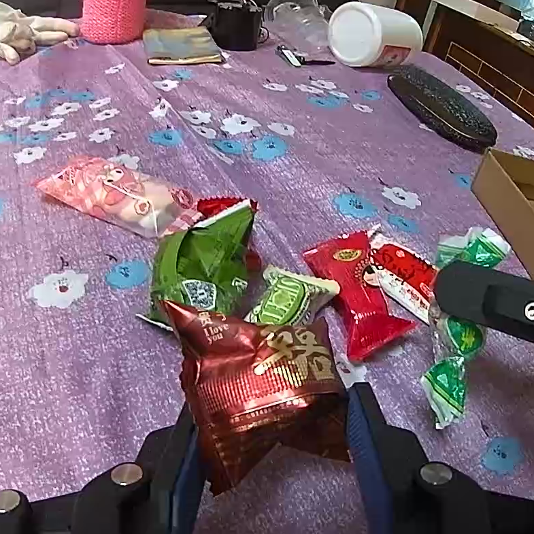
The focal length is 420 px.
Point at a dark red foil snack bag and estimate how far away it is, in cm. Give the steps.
Position in the image: (260, 378)
Opposite edges: (185, 400), (335, 361)
Size in pixels = √((335 - 185)² + (400 - 361)²) = 155 px
Physical size ≈ 4.0 cm
Depth = focal length × physical size / size in pixels = 420 × 4.0 / 155 = 10.8 cm
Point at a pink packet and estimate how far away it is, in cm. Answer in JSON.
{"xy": [118, 194], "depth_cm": 19.6}
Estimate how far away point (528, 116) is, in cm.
94.3
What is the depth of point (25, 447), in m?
0.121
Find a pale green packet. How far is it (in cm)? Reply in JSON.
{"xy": [291, 295], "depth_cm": 16.8}
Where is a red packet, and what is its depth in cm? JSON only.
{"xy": [356, 295], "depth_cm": 18.2}
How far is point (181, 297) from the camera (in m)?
0.149
